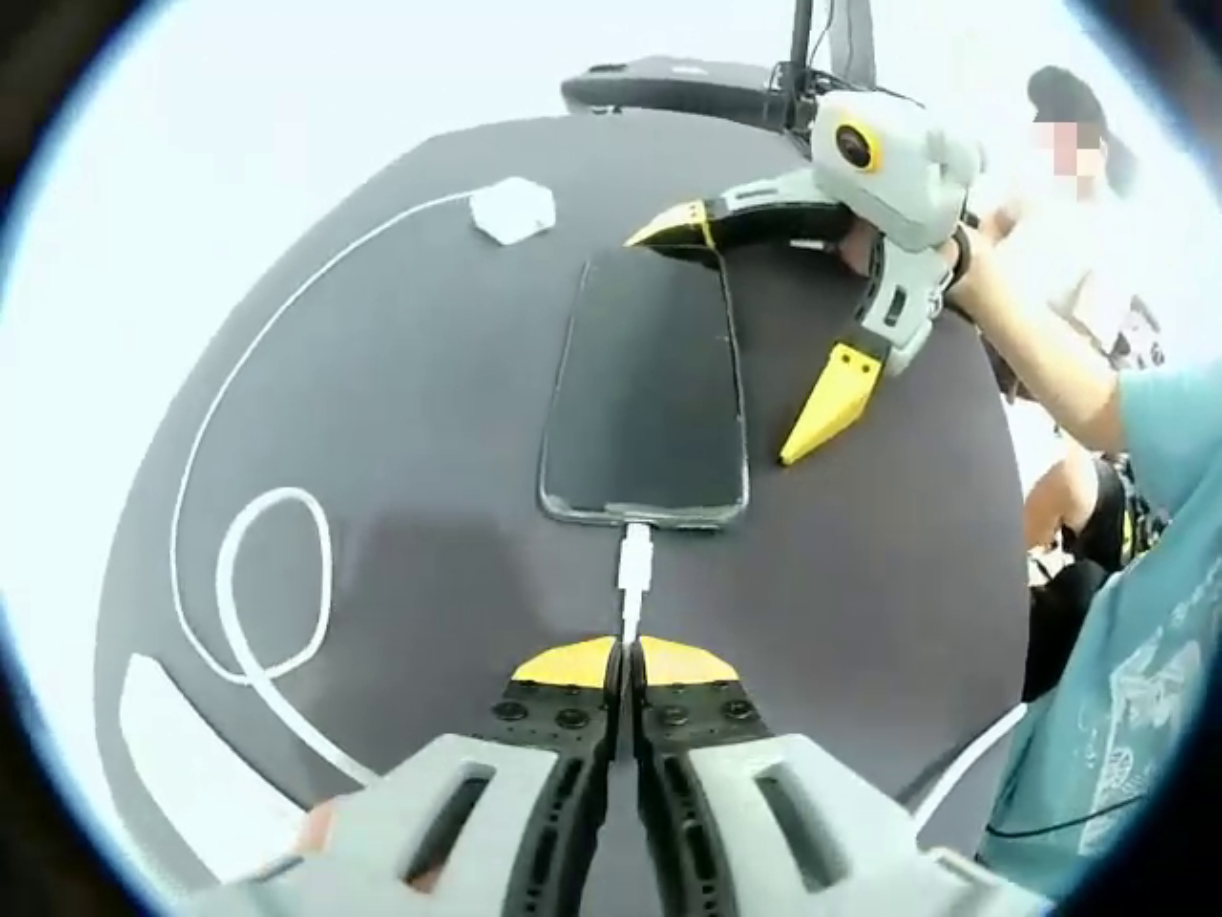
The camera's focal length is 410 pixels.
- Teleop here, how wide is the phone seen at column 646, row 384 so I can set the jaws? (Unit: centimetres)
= 7.9
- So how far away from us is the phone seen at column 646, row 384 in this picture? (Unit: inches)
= 6.7
